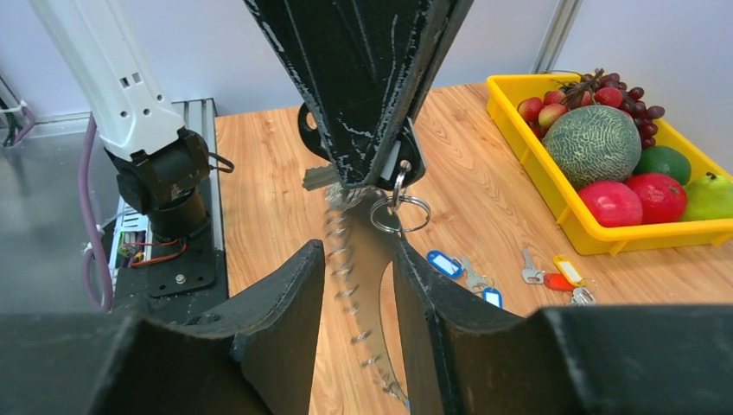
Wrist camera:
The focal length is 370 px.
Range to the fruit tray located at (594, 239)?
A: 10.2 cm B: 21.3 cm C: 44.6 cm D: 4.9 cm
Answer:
C
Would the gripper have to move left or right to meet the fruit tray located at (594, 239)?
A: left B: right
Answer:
B
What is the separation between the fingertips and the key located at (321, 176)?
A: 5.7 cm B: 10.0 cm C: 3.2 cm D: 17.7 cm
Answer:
C
